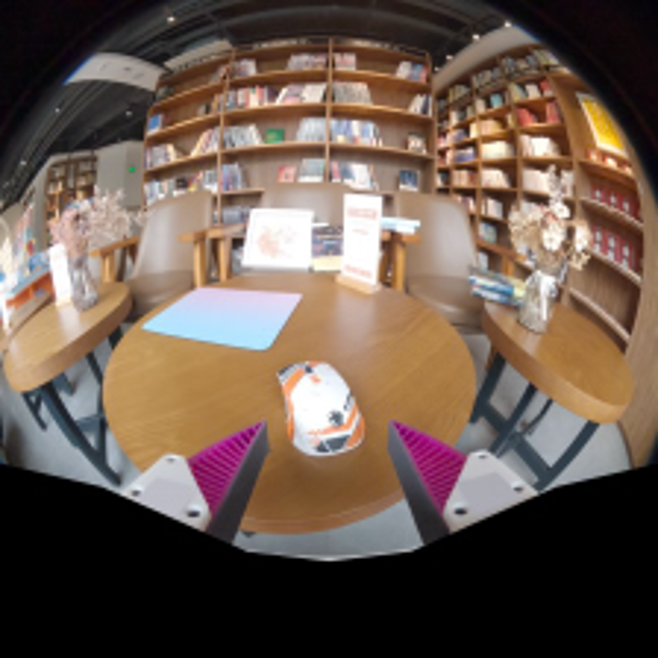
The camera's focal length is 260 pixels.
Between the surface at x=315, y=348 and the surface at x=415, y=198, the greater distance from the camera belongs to the surface at x=415, y=198.
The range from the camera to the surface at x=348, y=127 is 1.52 meters.
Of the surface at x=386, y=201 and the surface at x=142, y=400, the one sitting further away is the surface at x=386, y=201.
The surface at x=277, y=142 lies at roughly 1.72 meters from the camera.
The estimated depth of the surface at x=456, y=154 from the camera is 2.71 meters.
